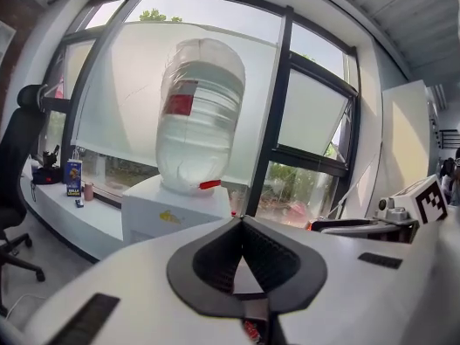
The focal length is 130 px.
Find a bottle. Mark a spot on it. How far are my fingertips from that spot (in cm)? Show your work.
Where the fingertips would meet: pixel (250, 215), depth ≈ 11.0 cm
Bottle: pixel (203, 81), depth ≈ 31.3 cm
Forward = object depth − fingertip depth = 31.3 − 11.0 = 20.3 cm
Right of the fingertips ≈ -10.7 cm
Down from the fingertips ≈ -24.7 cm
Total distance = √(forward² + right² + down²) = √(20.3² + (-10.7)² + (-24.7)²) = 33.7 cm
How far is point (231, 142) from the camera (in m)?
0.426
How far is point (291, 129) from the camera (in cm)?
102.4
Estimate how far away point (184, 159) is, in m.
0.320
